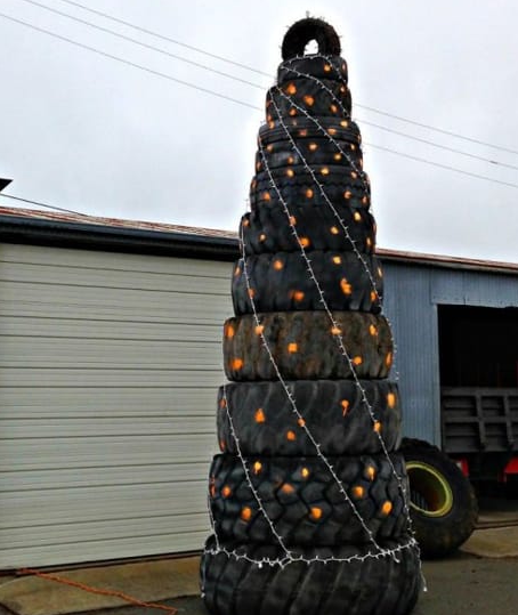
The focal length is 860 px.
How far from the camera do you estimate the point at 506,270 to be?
13.4 metres

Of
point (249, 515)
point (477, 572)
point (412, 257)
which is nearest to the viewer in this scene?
point (249, 515)

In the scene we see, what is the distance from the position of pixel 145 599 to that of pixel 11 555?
71.7 inches

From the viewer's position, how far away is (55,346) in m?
9.83

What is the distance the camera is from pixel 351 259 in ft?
24.4

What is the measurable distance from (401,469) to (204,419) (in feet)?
12.9

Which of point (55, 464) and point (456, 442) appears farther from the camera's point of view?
point (456, 442)

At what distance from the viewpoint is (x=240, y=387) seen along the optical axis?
24.0 ft

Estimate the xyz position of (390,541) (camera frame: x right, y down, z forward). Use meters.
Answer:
(1.09, 1.93, 7.14)

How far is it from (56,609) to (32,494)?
1869 millimetres

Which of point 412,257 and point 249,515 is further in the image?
point 412,257

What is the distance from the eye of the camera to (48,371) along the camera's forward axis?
32.0ft

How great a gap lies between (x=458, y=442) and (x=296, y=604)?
7.88m

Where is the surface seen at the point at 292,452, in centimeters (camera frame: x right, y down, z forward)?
(27, 117, 698)

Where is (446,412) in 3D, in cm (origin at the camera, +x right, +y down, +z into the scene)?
(302, 169, 1388)

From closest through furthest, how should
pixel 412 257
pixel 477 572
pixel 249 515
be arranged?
pixel 249 515, pixel 477 572, pixel 412 257

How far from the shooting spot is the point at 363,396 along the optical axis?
711 cm

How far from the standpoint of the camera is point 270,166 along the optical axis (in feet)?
25.5

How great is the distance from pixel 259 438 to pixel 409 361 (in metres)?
5.74

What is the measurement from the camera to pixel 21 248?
31.8 feet

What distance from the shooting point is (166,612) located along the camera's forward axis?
303 inches

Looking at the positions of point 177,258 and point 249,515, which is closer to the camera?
point 249,515

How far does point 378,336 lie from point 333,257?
783 millimetres
